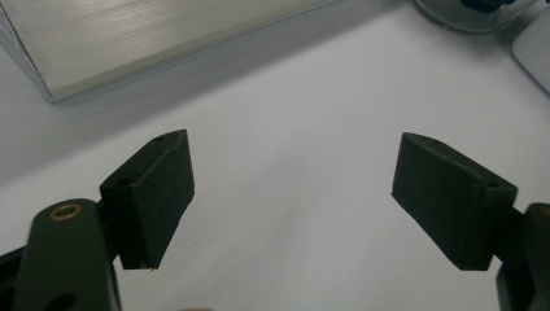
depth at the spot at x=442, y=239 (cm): 8
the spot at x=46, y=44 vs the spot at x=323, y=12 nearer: spot at x=46, y=44
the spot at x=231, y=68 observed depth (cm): 24
